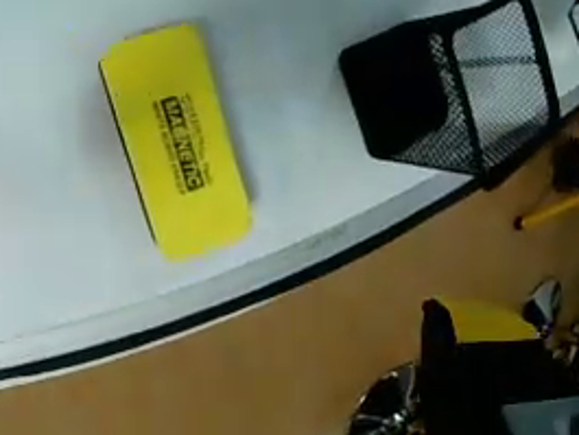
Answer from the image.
Tell me if the spot at pixel 108,409 is farther away than the spot at pixel 477,171. True or false?

True

the holder at 457,81 or the spot at pixel 514,46 nearer to camera

I'd say the holder at 457,81.

Where along the depth axis is the eraser at 178,136, counting from the camera?

It's 20.7 cm away.

